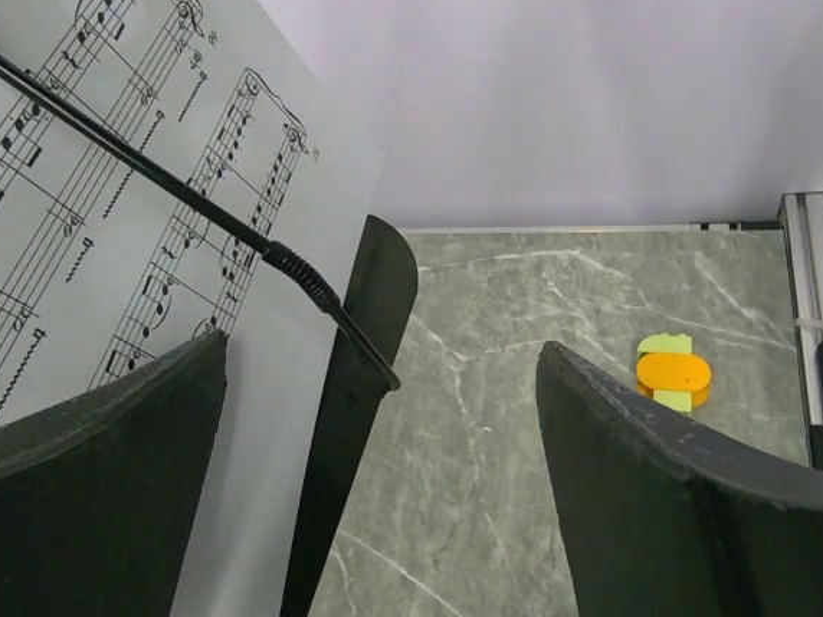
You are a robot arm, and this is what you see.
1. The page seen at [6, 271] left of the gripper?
yes
